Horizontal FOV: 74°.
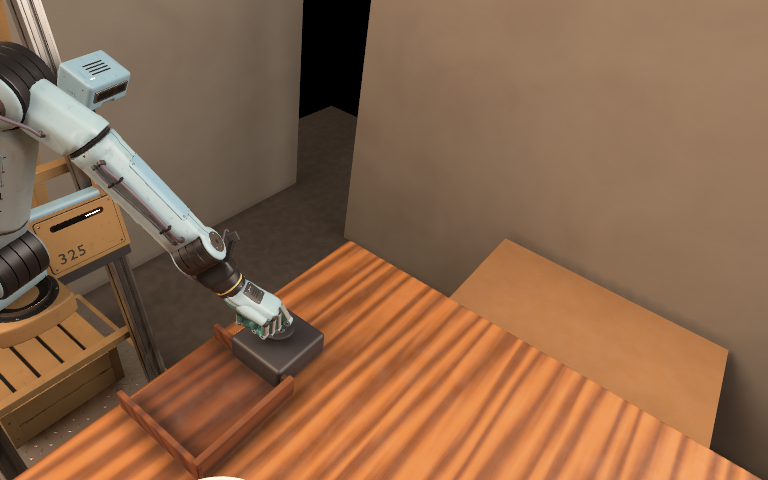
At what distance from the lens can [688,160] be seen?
1.593 meters

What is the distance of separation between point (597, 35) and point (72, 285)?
7.144 ft

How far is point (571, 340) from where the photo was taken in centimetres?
167.3

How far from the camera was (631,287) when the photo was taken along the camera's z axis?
1.894m

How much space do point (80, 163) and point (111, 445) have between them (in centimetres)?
53.6

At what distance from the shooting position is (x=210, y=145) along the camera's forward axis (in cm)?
237.3

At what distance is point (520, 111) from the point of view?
1.840 meters

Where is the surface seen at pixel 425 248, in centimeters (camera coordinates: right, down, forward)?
(19.6, 4.0, 241.5)

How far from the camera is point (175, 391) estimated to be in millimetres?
1059

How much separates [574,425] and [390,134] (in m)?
1.455

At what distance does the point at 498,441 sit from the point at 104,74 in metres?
1.115

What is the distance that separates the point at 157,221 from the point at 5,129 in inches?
9.56

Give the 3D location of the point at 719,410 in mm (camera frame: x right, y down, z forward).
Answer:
(1254, 637, 1909)

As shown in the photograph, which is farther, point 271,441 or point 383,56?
point 383,56

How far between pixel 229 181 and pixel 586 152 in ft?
5.561

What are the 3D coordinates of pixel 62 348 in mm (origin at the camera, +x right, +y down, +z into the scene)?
(-996, 336, 1582)

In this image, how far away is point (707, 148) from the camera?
1.548m

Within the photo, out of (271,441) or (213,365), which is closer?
(271,441)

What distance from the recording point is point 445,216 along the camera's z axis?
7.407 ft

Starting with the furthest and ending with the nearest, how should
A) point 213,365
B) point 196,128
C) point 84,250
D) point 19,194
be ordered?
1. point 196,128
2. point 84,250
3. point 213,365
4. point 19,194

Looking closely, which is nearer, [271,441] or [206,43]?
[271,441]

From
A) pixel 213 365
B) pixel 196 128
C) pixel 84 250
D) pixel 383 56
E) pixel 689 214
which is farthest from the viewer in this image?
pixel 196 128

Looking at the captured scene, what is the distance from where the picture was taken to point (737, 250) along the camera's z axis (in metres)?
1.627
